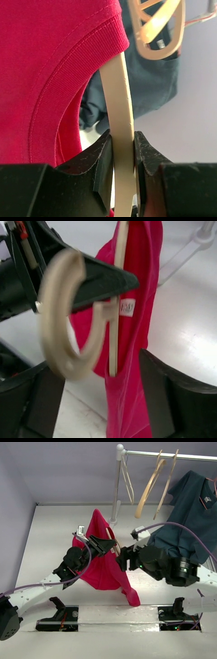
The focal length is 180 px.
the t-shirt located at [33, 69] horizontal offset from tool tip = Left: 6 centimetres.
